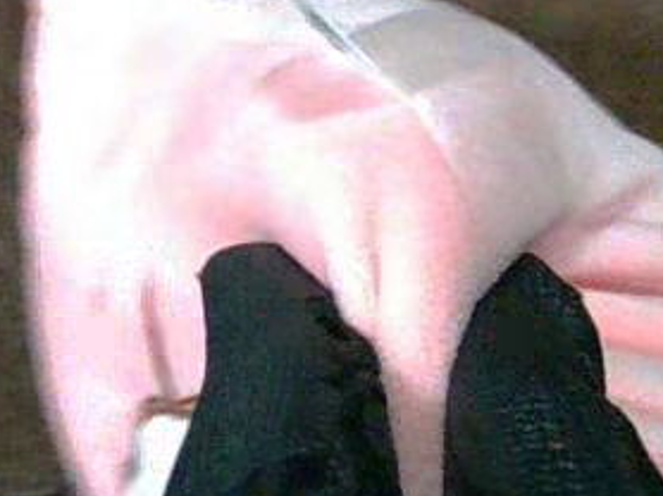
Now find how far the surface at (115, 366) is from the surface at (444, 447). ~7 centimetres
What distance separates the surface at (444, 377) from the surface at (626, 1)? ~19 centimetres
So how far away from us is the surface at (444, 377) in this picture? ~7 centimetres
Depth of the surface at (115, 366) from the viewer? ~13 centimetres
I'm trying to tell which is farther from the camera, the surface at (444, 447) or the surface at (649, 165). The surface at (649, 165)
